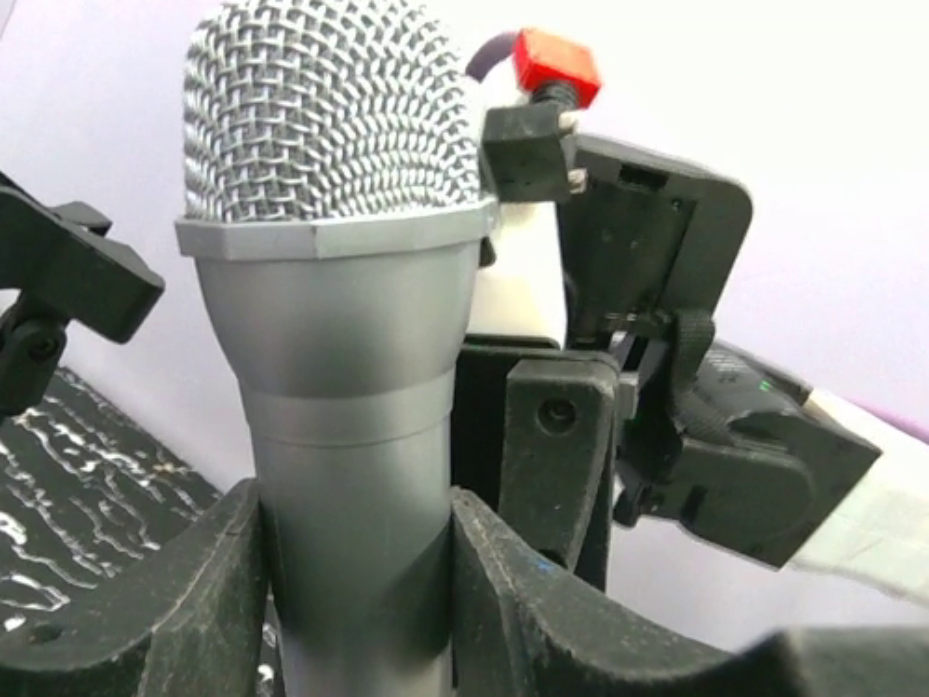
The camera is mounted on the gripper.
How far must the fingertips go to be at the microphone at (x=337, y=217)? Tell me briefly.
The microphone at (x=337, y=217) is located 68 mm from the end effector's fingertips.
